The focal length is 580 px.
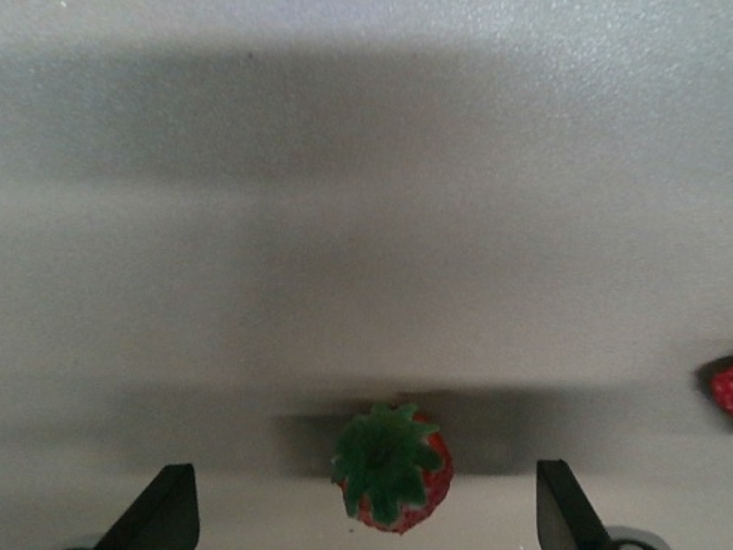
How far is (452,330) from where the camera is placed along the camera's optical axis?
156 mm

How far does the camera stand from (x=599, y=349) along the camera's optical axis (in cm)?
15.3

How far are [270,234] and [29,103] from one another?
66 millimetres

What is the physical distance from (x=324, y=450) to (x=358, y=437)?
0.075 ft

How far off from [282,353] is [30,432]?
0.274 feet

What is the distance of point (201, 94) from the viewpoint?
14.0 centimetres

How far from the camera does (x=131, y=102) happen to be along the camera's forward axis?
14.2 centimetres

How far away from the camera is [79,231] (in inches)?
6.12

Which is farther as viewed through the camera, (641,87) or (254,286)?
(254,286)

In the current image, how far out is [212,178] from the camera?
0.147m

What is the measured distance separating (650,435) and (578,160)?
0.275 feet

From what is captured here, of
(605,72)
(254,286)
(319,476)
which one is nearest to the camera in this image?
(605,72)

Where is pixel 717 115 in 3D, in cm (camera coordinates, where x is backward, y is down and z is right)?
(-13.0, -3.8, 8.3)

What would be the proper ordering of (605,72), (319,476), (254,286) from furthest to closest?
(319,476) → (254,286) → (605,72)

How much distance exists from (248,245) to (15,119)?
0.064 m

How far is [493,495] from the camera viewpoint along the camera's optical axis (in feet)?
0.568

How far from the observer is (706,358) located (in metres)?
0.152

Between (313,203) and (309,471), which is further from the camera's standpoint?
(309,471)

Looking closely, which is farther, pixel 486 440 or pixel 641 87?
pixel 486 440

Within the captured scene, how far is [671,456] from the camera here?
0.163 meters

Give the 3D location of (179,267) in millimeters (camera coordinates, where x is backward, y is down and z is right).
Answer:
(-156, -2, -49)

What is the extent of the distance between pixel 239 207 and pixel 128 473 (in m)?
0.094

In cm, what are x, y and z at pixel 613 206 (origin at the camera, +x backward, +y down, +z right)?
(-14.0, -1.7, 6.2)
